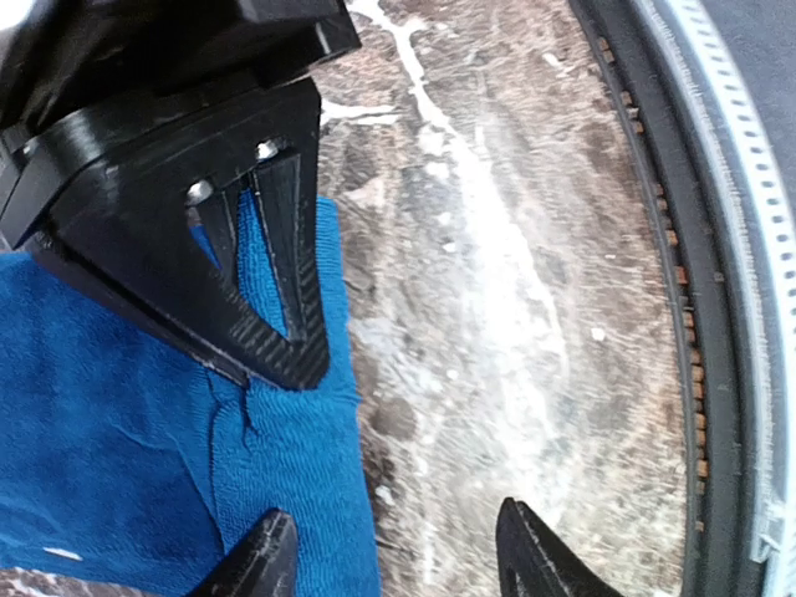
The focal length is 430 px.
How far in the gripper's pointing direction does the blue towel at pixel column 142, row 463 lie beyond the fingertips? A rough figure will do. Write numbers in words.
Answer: three centimetres
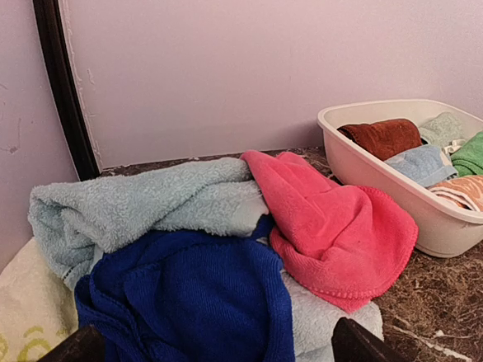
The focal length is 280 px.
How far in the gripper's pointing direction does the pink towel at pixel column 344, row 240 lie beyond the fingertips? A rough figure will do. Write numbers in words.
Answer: nine centimetres
